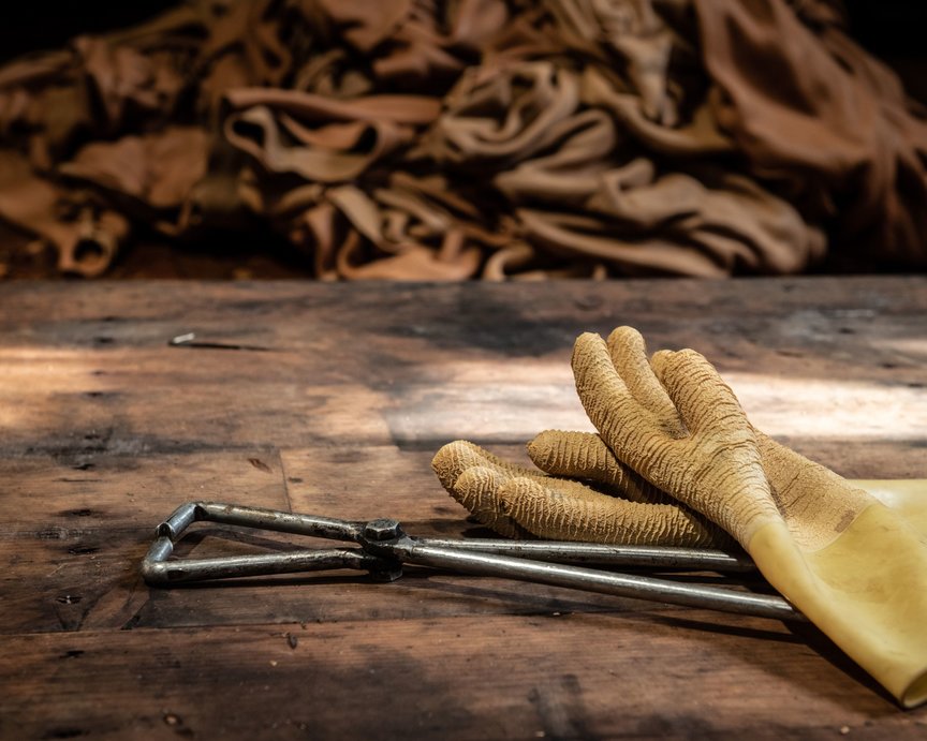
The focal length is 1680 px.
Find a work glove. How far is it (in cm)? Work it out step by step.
Location: (569, 504)
Opposite edges: (438, 476), (730, 538)
Size in pixels = sqrt((730 - 438)^2 + (538 - 476)^2) = 299 px
Actual size ≈ 17.2 cm
Depth = focal length * actual size / size in pixels = 1680 * 17.2 / 299 = 96.6 cm
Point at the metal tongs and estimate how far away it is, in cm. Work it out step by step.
Location: (453, 556)
Opposite edges: (158, 534), (802, 614)
Size in pixels = sqrt((802 - 158)^2 + (614 - 534)^2) = 649 px
Actual size ≈ 36.2 cm
Depth = focal length * actual size / size in pixels = 1680 * 36.2 / 649 = 93.7 cm
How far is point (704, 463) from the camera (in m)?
0.945
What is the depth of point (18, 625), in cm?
89.5
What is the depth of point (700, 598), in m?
0.901
